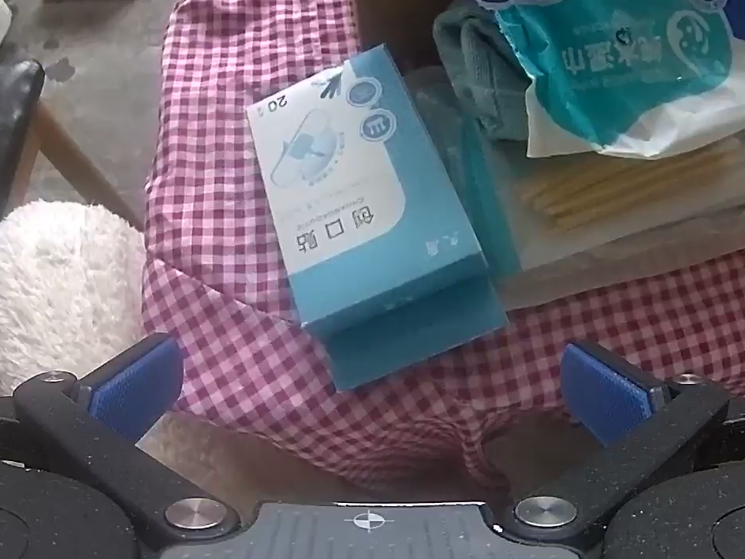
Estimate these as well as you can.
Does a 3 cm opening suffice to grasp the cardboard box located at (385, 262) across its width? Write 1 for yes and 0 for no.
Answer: 0
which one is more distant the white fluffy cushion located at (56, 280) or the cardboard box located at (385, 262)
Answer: white fluffy cushion
